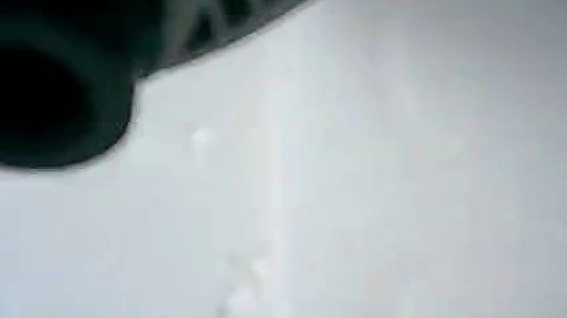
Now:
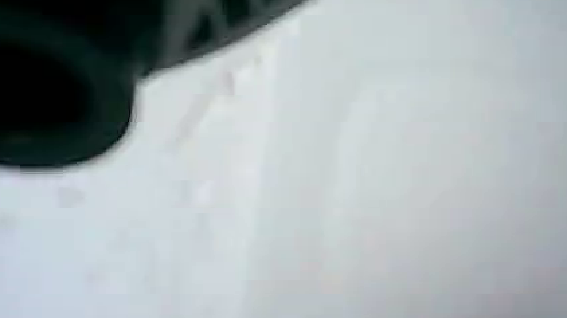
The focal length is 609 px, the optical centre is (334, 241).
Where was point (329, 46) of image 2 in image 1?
out of view
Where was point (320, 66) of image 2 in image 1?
out of view
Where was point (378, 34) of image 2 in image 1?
out of view
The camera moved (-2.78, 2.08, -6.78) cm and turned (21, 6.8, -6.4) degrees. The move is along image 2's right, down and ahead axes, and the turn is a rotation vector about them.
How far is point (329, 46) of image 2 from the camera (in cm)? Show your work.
Match in image 1: out of view, so can't triangulate
Depth ≈ 27.7 cm
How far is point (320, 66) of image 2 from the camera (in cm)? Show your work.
Match in image 1: out of view, so can't triangulate
Depth ≈ 27.6 cm
